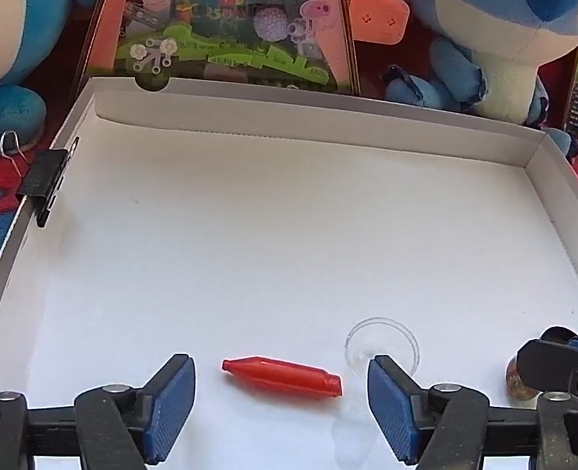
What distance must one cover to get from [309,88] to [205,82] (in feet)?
0.206

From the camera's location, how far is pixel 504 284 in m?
0.250

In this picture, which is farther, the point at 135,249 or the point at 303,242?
the point at 303,242

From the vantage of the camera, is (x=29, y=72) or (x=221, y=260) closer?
(x=221, y=260)

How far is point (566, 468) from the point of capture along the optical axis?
0.207ft

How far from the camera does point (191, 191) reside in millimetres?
257

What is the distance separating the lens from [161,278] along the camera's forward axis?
215mm

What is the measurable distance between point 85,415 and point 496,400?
178mm

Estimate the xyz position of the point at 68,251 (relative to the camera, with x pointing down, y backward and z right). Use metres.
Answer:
(0.007, -0.213, -0.101)

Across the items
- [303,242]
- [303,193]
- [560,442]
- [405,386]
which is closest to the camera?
[560,442]

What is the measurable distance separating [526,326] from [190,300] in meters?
0.166

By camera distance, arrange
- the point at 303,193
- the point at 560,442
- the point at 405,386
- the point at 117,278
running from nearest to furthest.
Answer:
the point at 560,442, the point at 405,386, the point at 117,278, the point at 303,193

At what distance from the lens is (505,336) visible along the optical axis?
8.90 inches

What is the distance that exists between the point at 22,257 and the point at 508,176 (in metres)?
0.295

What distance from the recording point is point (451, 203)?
0.940 feet

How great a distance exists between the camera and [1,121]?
9.65 inches

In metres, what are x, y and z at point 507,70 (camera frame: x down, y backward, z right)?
(-0.108, -0.295, 0.143)

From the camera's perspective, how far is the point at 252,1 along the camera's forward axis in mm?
262

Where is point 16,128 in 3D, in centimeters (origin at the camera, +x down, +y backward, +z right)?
(-6.1, -25.1, -15.5)

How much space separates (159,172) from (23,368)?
0.430 ft

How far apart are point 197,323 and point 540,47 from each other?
26.4 centimetres

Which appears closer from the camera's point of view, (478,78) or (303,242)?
(303,242)

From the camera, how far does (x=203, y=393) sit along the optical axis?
0.597 ft
